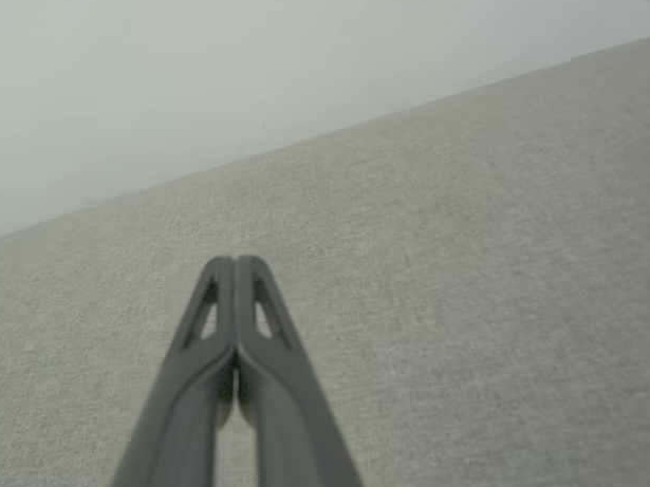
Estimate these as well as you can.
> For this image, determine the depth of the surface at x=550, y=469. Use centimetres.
About 19.1 cm
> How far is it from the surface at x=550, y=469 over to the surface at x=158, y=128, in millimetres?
About 576 mm
